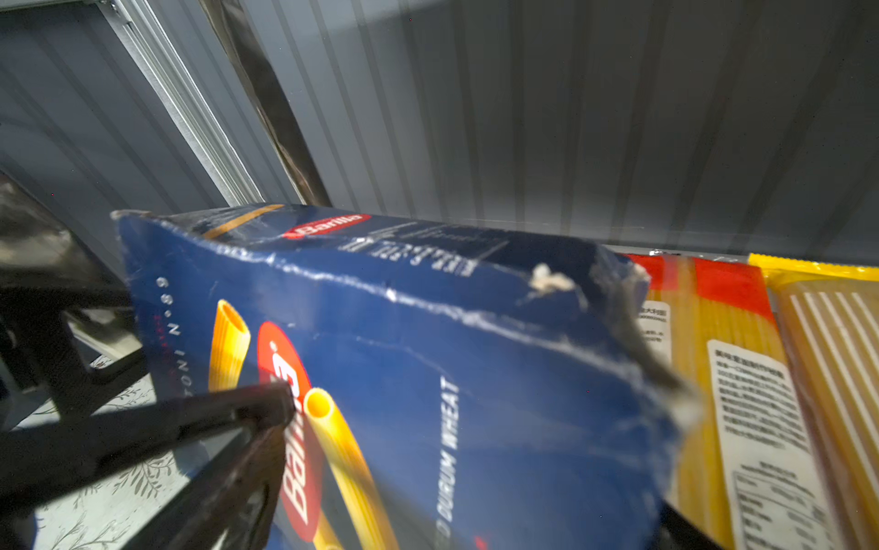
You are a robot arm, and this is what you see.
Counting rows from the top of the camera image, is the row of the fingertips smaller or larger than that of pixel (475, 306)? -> The row number is larger for the fingertips.
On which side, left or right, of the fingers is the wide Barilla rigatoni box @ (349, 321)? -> My answer: left.
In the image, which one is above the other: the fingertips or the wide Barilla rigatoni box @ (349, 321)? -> In the image, the wide Barilla rigatoni box @ (349, 321) is above the fingertips.
